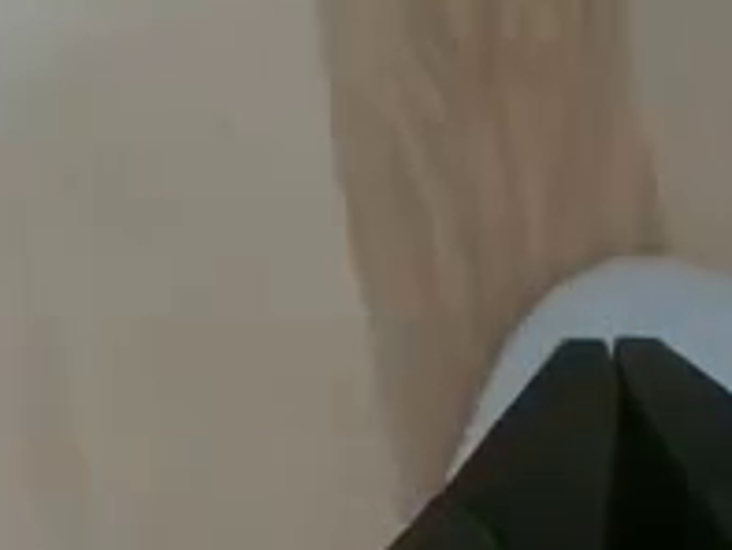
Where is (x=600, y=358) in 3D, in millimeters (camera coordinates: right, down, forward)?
(20, 7, 99)

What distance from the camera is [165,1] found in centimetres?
17.0

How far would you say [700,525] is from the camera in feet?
0.243

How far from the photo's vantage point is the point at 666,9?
0.175m

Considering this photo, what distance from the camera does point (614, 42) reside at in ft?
0.576

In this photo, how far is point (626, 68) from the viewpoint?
177 millimetres

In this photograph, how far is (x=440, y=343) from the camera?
0.186 metres

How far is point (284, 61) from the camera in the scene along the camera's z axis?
17.3 cm

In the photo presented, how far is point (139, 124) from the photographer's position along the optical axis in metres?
0.174

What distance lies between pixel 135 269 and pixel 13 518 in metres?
0.042

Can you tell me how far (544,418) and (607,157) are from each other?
0.331 feet

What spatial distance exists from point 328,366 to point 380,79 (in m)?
0.044

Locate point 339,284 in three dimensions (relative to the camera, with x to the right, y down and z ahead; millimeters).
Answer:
(-3, 1, 183)

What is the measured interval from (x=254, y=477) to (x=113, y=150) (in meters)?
0.054

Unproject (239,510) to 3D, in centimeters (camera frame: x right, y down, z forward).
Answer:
(-1.8, 3.5, 19.1)

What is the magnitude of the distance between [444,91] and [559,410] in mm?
95

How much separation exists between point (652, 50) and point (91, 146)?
8.3 cm

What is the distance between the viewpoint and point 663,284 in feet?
0.612
